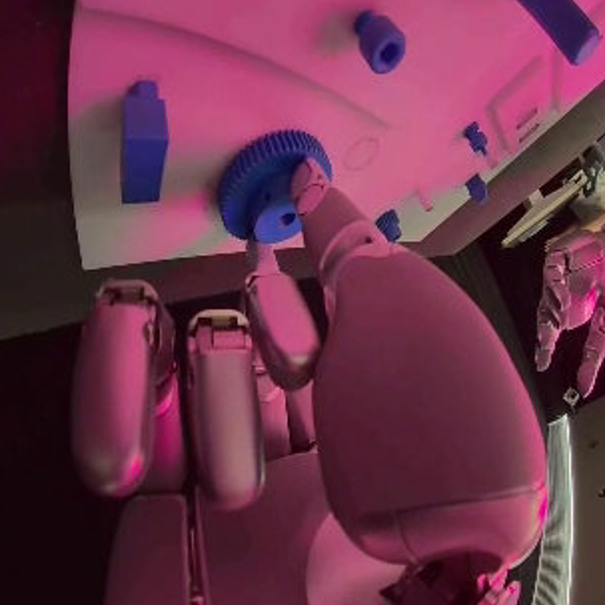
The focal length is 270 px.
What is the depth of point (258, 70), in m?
0.079
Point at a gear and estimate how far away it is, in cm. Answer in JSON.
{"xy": [274, 182], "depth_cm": 11.5}
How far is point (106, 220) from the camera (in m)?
0.095
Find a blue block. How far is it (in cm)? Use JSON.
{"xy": [146, 140], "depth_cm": 5.5}
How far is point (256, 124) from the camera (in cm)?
10.1
